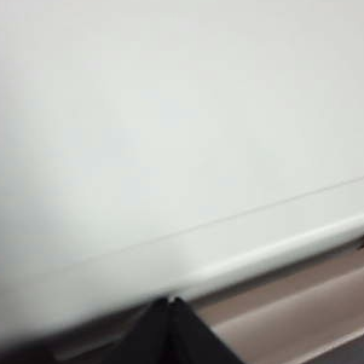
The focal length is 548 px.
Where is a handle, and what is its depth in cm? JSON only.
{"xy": [318, 308], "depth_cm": 15.4}
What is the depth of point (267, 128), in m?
0.17
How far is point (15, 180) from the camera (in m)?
0.14
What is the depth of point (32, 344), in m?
0.12
